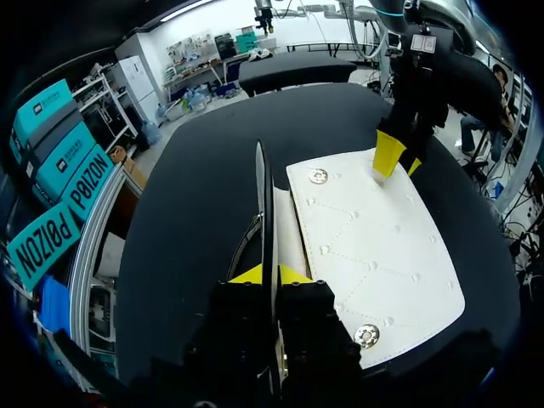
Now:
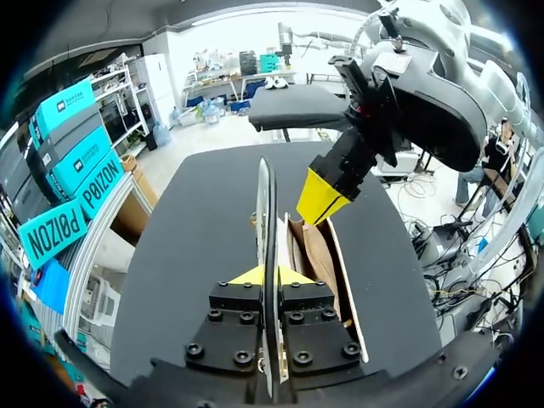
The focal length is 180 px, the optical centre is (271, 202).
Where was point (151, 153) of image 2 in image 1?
[144, 153]
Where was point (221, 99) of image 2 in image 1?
[205, 86]
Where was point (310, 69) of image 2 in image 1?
[291, 40]
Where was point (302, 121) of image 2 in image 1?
[293, 79]
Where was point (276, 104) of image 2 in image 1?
[265, 67]
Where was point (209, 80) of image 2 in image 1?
[189, 70]
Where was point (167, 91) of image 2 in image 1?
[149, 90]
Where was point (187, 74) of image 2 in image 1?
[165, 70]
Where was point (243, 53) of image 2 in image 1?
[219, 38]
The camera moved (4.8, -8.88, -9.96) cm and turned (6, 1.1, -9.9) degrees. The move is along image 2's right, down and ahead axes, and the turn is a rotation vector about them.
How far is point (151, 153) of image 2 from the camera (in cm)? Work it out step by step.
Match in image 1: (144, 153)
Lens distortion: too large to triangulate
Estimated depth ≈ 278.4 cm
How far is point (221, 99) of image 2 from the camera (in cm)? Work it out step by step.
Match in image 1: (205, 86)
Lens distortion: too large to triangulate
Estimated depth ≈ 348.1 cm
